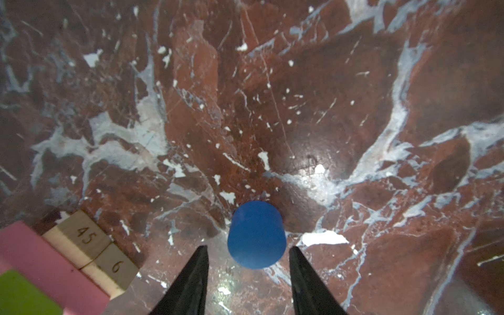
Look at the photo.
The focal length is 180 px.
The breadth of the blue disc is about 2.8 cm.
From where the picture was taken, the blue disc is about 8.8 cm away.
